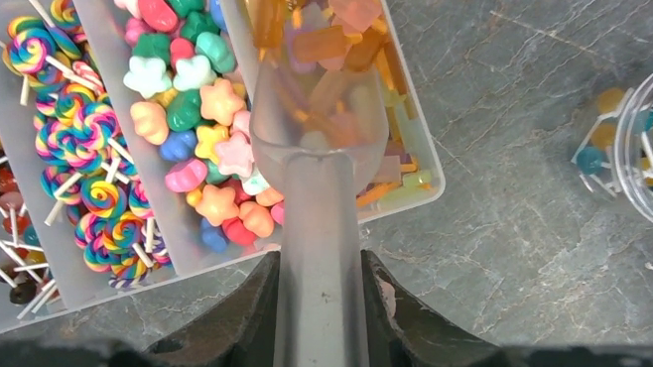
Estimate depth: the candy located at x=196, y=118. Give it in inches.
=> From the lens, the candy located at x=196, y=118 is about 9.0 in away.
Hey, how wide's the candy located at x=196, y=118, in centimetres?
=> The candy located at x=196, y=118 is approximately 1.7 cm in width.
